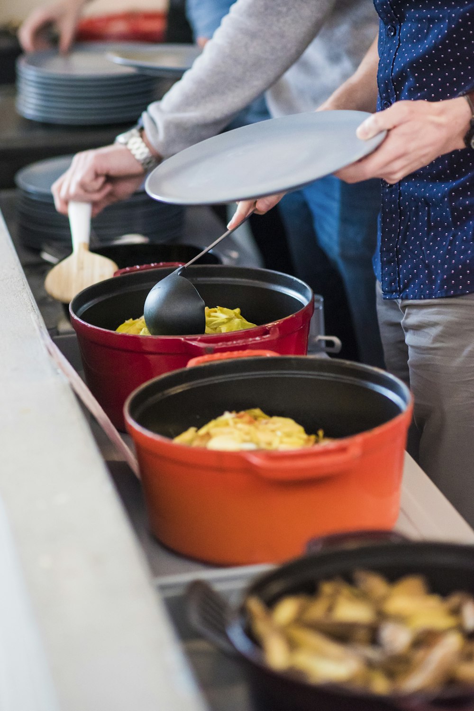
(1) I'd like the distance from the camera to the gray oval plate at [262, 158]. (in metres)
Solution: It's 1.49 metres away.
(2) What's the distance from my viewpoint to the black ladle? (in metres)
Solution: It's 1.47 metres away.
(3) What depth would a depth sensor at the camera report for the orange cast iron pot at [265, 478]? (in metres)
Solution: The depth is 1.16 metres.
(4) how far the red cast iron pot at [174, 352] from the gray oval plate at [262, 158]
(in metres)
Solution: That's roughly 0.26 metres.
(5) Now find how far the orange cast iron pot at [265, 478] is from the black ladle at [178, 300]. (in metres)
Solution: I'd say 0.37 metres.
